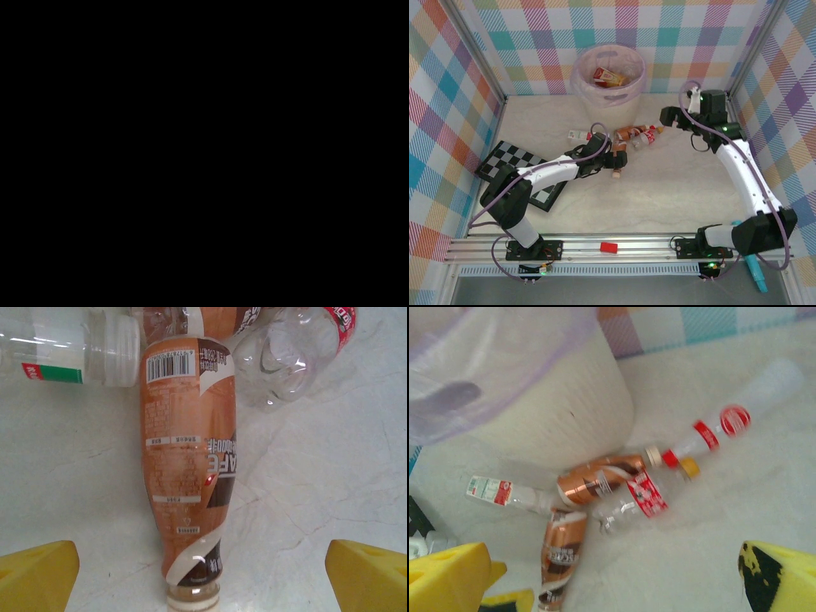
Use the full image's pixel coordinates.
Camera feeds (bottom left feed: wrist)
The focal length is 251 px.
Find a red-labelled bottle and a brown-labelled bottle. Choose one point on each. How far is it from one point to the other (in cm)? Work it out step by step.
Red-labelled bottle: pixel (340, 322), depth ≈ 18.3 cm
Brown-labelled bottle: pixel (187, 466), depth ≈ 12.8 cm
Gap in the image plane ≈ 15.3 cm
Depth gap = 18.3 - 12.8 = 5.5 cm
Distance = √(gap in the image plane² + depth gap²) = √(15.3² + 5.5²) = 16.3 cm
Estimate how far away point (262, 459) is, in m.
0.210
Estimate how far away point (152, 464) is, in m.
0.135
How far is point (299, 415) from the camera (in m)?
0.234
